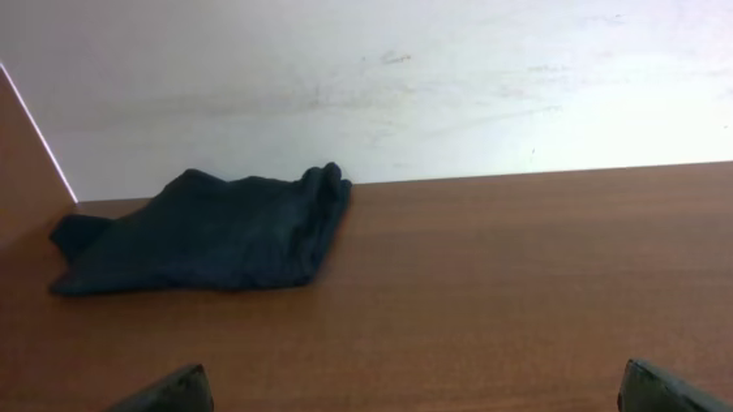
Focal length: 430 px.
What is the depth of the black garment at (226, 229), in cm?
48.4
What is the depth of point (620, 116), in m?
0.578
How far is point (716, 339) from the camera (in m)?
0.324
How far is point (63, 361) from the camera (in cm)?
36.2
